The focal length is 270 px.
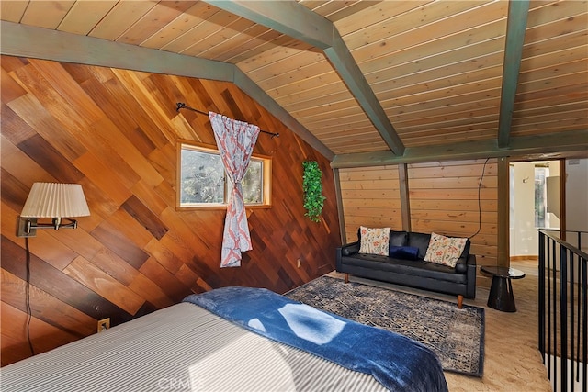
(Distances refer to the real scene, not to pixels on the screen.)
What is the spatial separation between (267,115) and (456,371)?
3.38m

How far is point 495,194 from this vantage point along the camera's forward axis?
3.90 m

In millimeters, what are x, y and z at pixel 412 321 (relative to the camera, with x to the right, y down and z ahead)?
(1328, 1405, 3037)

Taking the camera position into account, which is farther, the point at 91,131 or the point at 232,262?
the point at 232,262

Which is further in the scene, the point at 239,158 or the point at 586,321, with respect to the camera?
the point at 239,158

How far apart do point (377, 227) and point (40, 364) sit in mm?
4724

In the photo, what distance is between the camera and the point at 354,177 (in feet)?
16.7

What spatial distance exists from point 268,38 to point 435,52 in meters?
1.53

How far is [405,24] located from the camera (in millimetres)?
2270

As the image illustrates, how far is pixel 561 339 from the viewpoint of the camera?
156 cm

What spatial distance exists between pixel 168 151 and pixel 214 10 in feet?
4.19

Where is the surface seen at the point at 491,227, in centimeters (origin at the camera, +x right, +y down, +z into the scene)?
(291, 46, 402)

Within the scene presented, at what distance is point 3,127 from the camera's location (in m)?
1.75

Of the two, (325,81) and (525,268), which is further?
(525,268)

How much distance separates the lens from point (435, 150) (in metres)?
4.04

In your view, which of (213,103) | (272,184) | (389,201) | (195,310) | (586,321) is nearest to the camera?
(586,321)

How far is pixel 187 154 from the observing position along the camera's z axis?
288 cm

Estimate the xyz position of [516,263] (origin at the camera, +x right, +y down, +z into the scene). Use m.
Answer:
(4.61, 1.41, 5.63)

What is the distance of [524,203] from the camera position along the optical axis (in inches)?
232

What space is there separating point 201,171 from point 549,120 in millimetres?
4005

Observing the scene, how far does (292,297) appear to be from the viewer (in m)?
3.78

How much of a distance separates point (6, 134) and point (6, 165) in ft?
0.67

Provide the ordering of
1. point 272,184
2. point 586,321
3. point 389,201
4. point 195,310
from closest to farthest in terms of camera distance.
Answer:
point 586,321 → point 195,310 → point 272,184 → point 389,201
